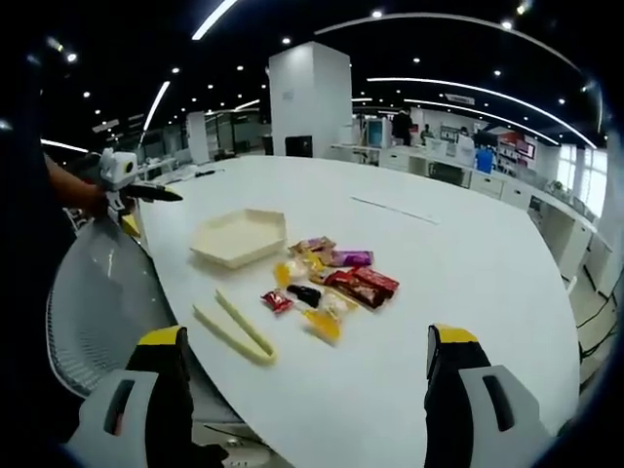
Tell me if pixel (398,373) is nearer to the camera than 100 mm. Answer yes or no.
no
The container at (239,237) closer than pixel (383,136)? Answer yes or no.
yes
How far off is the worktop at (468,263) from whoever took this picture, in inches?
approx. 12.7 in
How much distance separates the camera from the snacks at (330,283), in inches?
approx. 11.9 in
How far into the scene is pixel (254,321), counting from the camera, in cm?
approx. 25.1 cm
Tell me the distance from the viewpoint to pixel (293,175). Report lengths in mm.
approx. 980 mm
